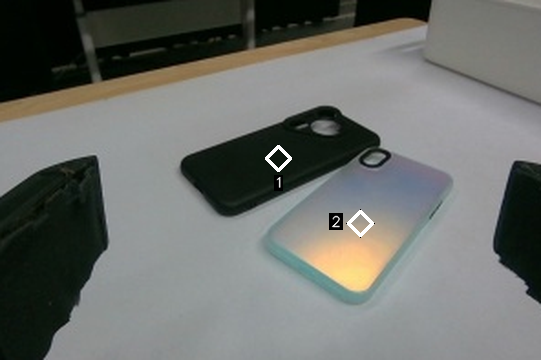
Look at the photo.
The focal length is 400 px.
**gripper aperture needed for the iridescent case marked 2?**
Approximately 7.2cm

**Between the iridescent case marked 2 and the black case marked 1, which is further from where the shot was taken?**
The black case

